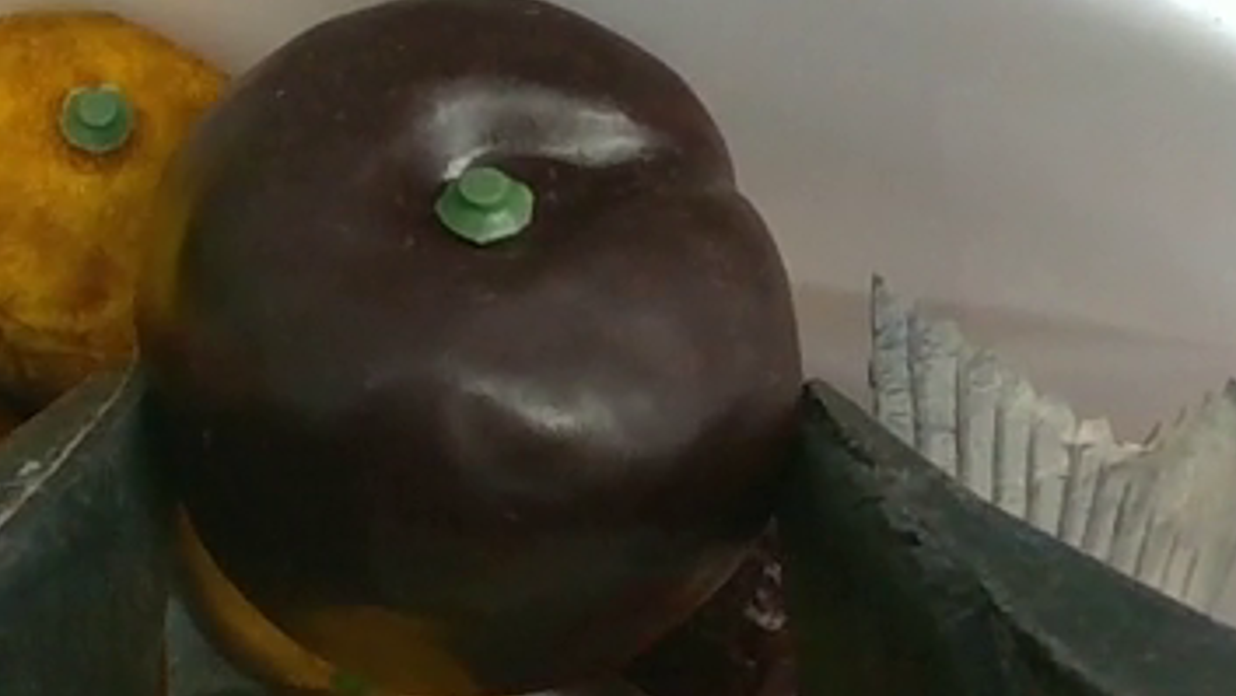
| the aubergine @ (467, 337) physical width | 2.2 in. |
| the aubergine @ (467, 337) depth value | 4.6 in. |
